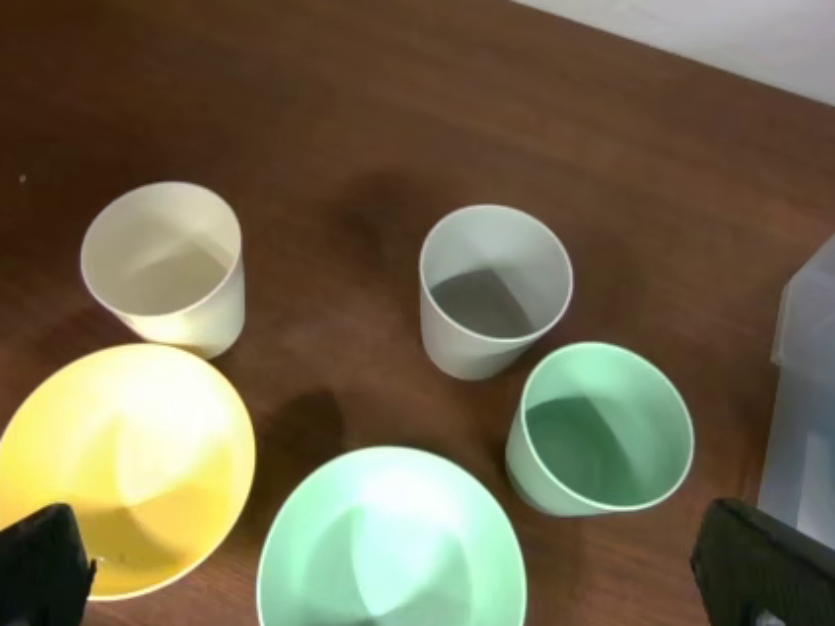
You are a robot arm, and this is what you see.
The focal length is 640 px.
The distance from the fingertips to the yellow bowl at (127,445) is 295 mm.
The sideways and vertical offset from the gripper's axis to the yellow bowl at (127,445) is 147 mm to the left and 147 mm down.
